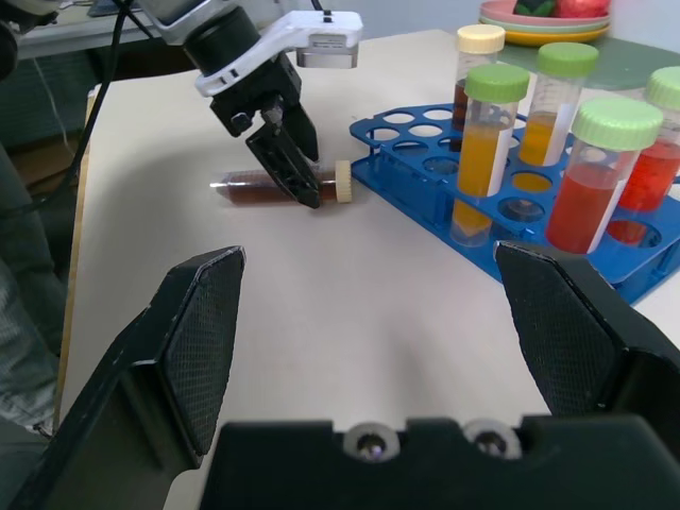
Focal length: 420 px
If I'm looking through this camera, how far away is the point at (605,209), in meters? 0.204 meters
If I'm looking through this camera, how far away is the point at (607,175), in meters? 0.190 meters
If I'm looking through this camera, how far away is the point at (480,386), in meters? 0.214 meters
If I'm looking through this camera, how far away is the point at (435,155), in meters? 0.309 meters
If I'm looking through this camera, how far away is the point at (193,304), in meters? 0.073 meters
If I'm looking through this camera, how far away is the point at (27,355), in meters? 0.712 meters
